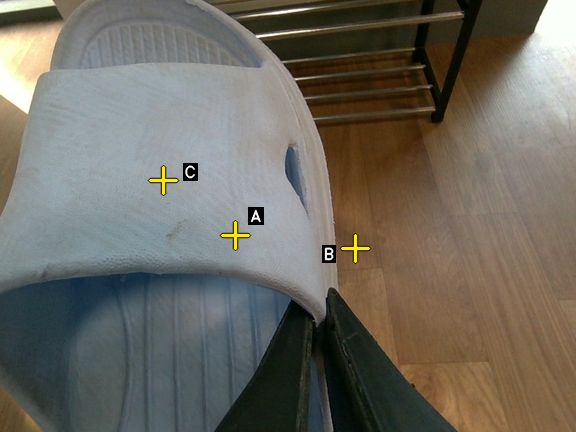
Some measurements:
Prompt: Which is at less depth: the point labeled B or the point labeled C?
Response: The point labeled C

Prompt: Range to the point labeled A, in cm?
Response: 7.5 cm

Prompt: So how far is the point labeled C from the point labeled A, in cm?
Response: 2.2 cm

